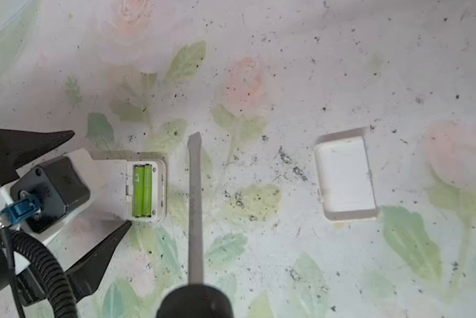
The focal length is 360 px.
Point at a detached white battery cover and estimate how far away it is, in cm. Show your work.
Location: (343, 170)
Edge pixels: (319, 183), (370, 173)
Size in pixels = √((370 - 319)² + (183 - 173)²) = 52 px
True size ≈ 3.7 cm
Distance from the camera = focal length × true size / size in pixels = 360 × 3.7 / 52 = 25.6 cm
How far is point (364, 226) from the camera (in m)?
0.264
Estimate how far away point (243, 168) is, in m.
0.309
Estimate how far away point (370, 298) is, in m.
0.258
